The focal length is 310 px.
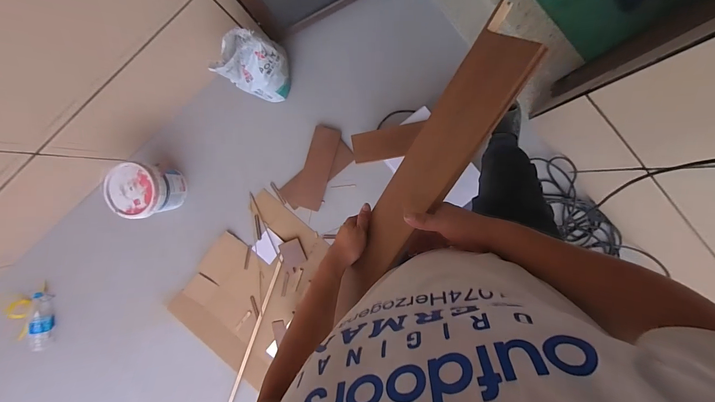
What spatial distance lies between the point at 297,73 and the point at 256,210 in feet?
2.33

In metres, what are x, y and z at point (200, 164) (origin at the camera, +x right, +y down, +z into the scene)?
(-0.805, -0.188, 1.602)

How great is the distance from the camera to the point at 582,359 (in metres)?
0.20

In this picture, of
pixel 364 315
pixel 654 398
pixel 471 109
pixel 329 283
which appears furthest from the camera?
pixel 329 283

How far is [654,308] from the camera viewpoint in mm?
343

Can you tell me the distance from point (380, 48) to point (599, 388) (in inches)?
60.21

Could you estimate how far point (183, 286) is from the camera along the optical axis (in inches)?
66.08

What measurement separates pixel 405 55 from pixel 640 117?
3.132 feet

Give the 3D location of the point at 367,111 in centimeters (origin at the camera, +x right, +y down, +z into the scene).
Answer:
(4.7, -44.3, 154.4)

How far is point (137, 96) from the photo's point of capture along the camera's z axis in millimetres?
1325

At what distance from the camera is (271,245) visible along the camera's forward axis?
1.59 meters

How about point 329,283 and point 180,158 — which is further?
point 180,158

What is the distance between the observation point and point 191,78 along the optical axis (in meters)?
1.41

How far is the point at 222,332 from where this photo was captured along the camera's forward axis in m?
1.65

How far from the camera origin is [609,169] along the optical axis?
123.4cm

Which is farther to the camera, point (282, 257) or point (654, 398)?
point (282, 257)

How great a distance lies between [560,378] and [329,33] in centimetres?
154.8

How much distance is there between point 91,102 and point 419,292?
1490 millimetres

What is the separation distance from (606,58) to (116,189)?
206.5 cm

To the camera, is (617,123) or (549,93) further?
(549,93)

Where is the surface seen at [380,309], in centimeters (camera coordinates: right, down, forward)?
(2.6, 12.0, 34.4)

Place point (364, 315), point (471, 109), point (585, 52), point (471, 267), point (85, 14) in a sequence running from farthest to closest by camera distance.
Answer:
1. point (585, 52)
2. point (85, 14)
3. point (471, 109)
4. point (471, 267)
5. point (364, 315)

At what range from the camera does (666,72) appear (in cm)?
103.3
